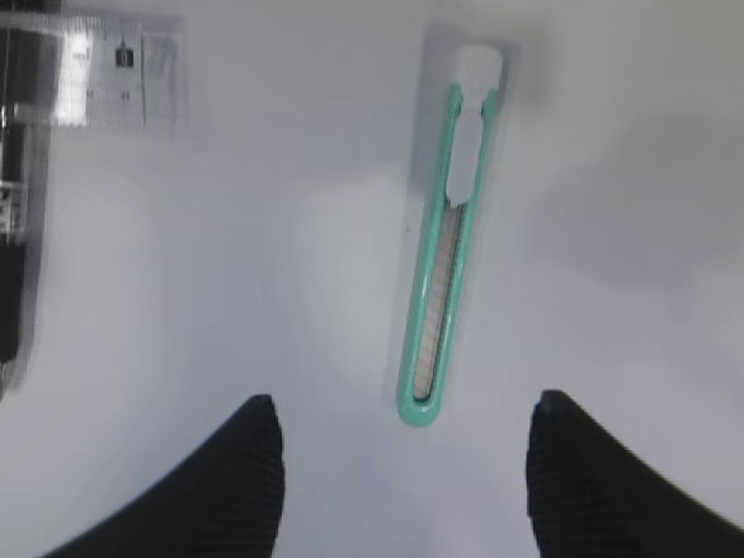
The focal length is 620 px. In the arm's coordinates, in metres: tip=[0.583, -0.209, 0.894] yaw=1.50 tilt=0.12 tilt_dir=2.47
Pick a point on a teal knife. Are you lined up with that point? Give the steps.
Teal knife: at (438, 266)
Going straight down, the gripper lands at: (377, 262)
Gap right in the image ~ 0.021 m
Gap up in the image ~ -0.001 m
Image right, in the arm's axes = (cos(yaw), sin(yaw)) = (cos(1.50), sin(1.50)) = (0.071, 0.997)
Image up, in the arm's axes = (-sin(yaw), cos(yaw)) = (-0.997, 0.071)
Move = gap right * image right + gap up * image up = 0.021 * (0.071, 0.997) + (-0.001) * (-0.997, 0.071) = (0.002, 0.021) m
Target = tip + move = (0.583, -0.209) + (0.002, 0.021) = (0.585, -0.188) m
Distance to move = sqrt(0.002**2 + 0.021**2) = 0.021 m
Lined up (within 0.02 m)? 0.021 >= 0.02, so no
